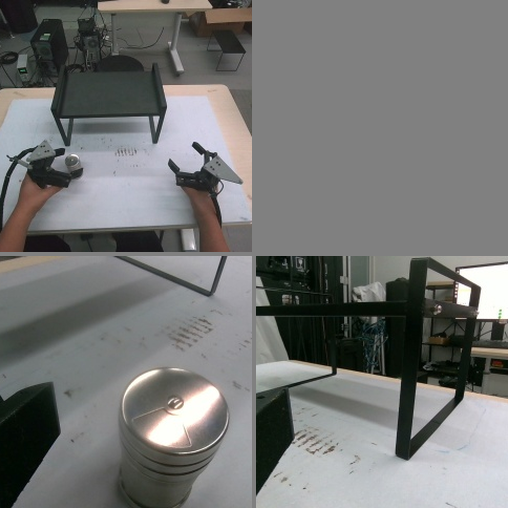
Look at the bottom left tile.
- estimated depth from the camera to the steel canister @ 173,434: 7 centimeters.
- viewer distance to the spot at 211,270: 38 centimeters.
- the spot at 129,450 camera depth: 8 centimeters.
